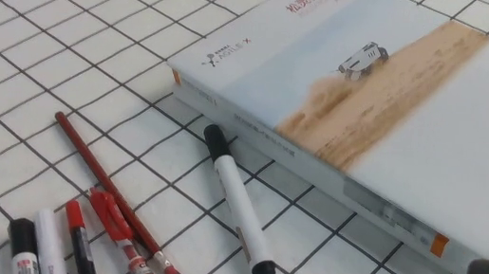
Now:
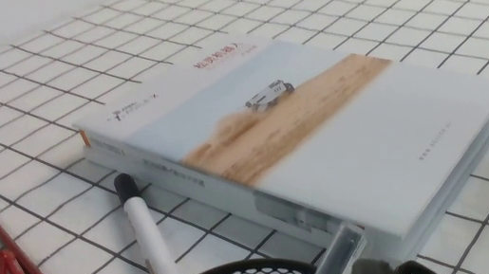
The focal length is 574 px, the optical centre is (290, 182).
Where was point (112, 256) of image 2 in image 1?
[203, 212]
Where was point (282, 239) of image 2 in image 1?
[363, 224]
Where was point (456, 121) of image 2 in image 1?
out of view
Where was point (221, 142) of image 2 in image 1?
[315, 113]
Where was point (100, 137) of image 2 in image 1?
[193, 82]
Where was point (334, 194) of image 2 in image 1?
[424, 197]
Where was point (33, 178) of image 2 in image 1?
[123, 108]
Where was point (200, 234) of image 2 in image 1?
[285, 204]
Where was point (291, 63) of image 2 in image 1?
[387, 21]
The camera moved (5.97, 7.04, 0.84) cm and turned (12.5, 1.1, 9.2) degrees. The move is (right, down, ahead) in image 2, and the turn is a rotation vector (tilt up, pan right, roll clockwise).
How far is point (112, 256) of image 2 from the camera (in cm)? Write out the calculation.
In image 1: (203, 212)
Lens distortion: small
Without the rotation = (203, 212) rotated by (-12.5, -1.1, -9.2) degrees = (205, 356)
Shift in y = 356 - 256 = 100 px
Pixels from centre = 356 - 182 = 174 px
Depth = (focal length · move down - pixels from centre · move ahead) / shift = (574 · 7.04 - 174 · 0.84) / 100 = (4040.96 - 146.16) / 100 = 3894.8 / 100 = 38.9 cm
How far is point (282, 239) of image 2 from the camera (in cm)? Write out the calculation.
In image 1: (363, 224)
Lens distortion: small
Without the rotation = (363, 224) rotated by (-12.5, -1.1, -9.2) degrees = (371, 341)
Shift in y = 341 - 239 = 102 px
Pixels from centre = 341 - 182 = 159 px
Depth = (focal length · move down - pixels from centre · move ahead) / shift = (574 · 7.04 - 159 · 0.84) / 102 = (4040.96 - 133.56) / 102 = 3907.4 / 102 = 38.3 cm
